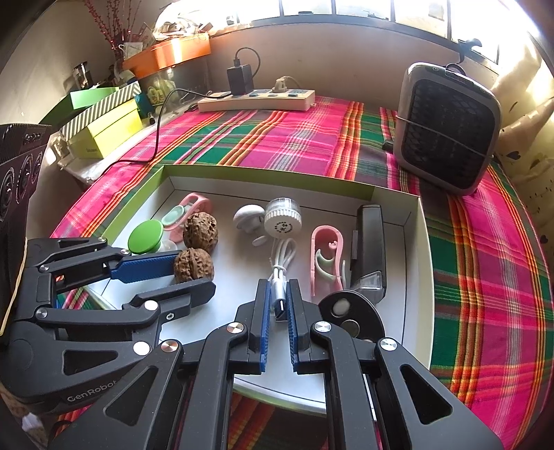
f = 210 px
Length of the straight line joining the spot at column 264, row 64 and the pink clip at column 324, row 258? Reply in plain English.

Straight-line distance, the spot at column 264, row 64 to the pink clip at column 324, row 258: 56.8 centimetres.

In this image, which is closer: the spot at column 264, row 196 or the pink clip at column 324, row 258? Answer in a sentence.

Between the spot at column 264, row 196 and the pink clip at column 324, row 258, the one more in the foreground is the pink clip at column 324, row 258.

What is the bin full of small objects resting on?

A colorful striped cloth

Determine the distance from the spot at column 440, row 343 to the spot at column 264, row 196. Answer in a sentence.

The distance separating the spot at column 440, row 343 and the spot at column 264, row 196 is roughly 18.4 centimetres.

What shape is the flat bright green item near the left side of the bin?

Round, like a disc

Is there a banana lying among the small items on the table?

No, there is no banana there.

